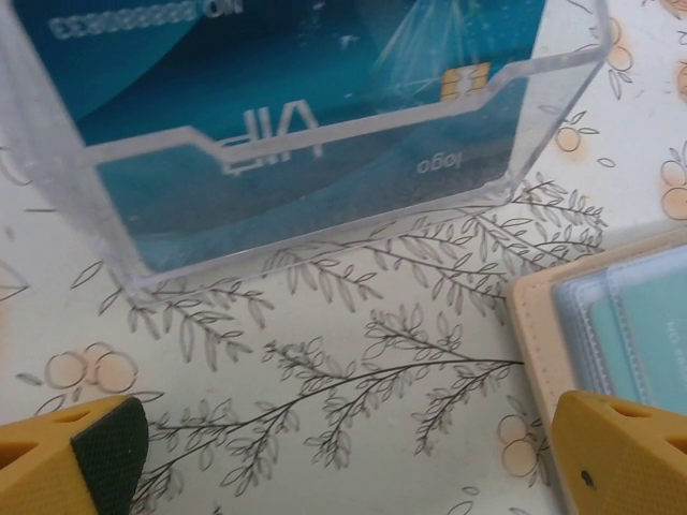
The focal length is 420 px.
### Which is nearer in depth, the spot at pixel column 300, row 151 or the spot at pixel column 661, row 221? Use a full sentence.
Between the spot at pixel column 300, row 151 and the spot at pixel column 661, row 221, the one closer to the camera is the spot at pixel column 300, row 151.

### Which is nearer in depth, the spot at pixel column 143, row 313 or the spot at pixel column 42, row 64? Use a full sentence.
Between the spot at pixel column 143, row 313 and the spot at pixel column 42, row 64, the one closer to the camera is the spot at pixel column 42, row 64.

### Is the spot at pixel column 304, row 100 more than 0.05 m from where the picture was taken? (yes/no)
Yes.

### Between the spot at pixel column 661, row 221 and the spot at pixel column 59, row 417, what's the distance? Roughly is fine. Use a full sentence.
The vector from the spot at pixel column 661, row 221 to the spot at pixel column 59, row 417 has a length of 0.17 m.

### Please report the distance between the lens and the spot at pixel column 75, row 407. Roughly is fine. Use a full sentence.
The camera sees the spot at pixel column 75, row 407 at a depth of 0.08 m.

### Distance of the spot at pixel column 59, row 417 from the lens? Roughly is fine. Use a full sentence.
From the lens, the spot at pixel column 59, row 417 is about 0.08 m away.

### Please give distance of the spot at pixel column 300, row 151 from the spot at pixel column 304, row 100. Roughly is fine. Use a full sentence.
The spot at pixel column 304, row 100 lies at a distance from the spot at pixel column 300, row 151 of about 0.01 m.

